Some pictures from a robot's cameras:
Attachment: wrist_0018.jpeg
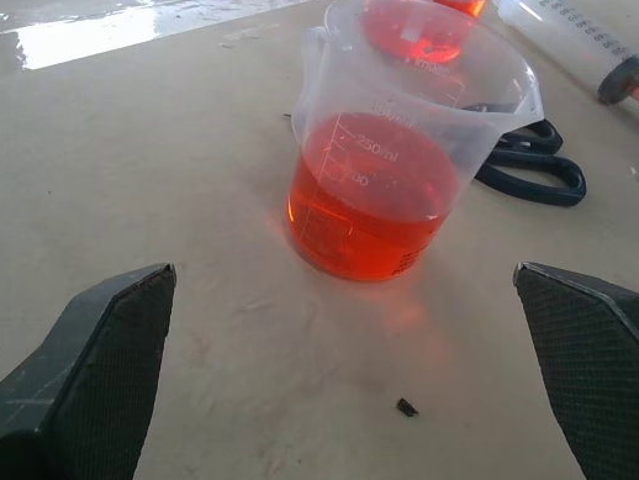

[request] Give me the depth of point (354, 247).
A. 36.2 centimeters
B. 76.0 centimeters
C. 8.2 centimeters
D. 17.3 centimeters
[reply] D
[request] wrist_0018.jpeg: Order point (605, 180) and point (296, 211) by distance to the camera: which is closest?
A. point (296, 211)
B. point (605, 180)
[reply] A
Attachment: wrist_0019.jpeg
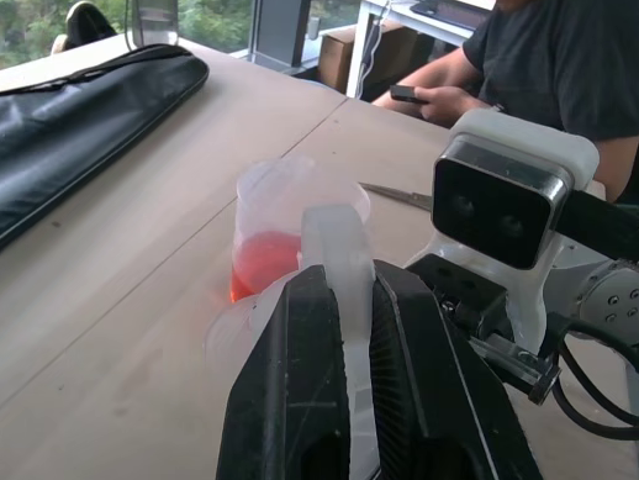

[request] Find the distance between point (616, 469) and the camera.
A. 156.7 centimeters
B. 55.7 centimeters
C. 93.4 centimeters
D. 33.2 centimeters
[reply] D
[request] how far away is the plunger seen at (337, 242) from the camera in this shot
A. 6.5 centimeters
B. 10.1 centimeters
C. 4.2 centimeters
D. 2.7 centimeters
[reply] B
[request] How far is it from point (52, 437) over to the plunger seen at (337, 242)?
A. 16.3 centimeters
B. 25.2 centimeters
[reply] B
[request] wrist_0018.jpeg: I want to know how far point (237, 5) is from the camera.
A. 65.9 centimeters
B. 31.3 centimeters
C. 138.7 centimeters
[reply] B
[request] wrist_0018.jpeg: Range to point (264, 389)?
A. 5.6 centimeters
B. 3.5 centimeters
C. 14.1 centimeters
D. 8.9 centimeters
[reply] C
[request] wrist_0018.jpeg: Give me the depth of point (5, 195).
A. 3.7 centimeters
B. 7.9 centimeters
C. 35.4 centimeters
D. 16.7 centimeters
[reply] D
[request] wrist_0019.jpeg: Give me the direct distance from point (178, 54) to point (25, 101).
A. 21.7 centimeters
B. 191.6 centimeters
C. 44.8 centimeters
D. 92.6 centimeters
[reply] A
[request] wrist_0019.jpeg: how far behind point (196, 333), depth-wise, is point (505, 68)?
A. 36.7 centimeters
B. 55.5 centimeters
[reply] B
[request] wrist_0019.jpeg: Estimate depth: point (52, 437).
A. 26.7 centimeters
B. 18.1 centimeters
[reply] A
